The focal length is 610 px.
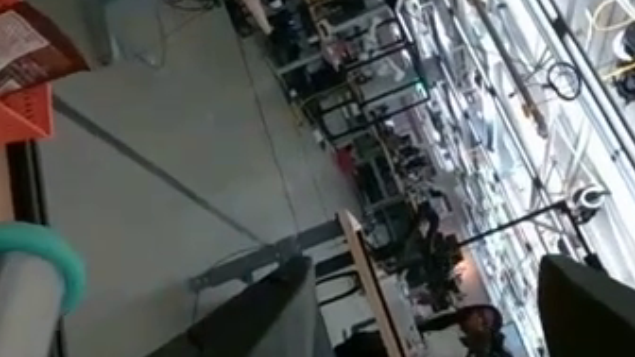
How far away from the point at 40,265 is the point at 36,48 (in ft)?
1.35

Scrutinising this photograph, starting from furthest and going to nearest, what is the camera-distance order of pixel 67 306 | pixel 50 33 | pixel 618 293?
1. pixel 50 33
2. pixel 67 306
3. pixel 618 293

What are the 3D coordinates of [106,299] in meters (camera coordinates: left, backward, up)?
(0.743, -2.236, -0.430)

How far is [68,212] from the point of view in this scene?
2.24 meters

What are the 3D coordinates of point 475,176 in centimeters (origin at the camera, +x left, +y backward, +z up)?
(-136.2, -516.5, 1.7)

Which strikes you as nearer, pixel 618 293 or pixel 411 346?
pixel 618 293

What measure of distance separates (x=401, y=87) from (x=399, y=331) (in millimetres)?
2921

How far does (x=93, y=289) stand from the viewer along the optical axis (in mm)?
2188

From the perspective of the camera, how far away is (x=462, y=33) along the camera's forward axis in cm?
519.4

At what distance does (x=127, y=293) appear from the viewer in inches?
94.06

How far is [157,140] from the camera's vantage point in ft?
10.77

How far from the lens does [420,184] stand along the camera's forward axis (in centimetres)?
522.7

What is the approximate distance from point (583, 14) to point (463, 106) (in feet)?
3.92

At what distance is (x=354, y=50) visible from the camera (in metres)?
5.21

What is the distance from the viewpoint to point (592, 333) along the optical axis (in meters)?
0.08

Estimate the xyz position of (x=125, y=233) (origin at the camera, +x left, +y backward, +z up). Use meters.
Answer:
(0.777, -2.567, -0.224)

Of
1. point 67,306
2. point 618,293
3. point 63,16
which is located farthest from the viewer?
point 63,16

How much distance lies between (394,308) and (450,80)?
2.98m

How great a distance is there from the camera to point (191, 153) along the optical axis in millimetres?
3644

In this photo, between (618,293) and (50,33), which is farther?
(50,33)

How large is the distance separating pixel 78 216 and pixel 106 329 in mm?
430

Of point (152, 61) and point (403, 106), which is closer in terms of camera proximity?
point (152, 61)

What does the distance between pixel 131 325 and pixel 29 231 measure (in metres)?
2.29
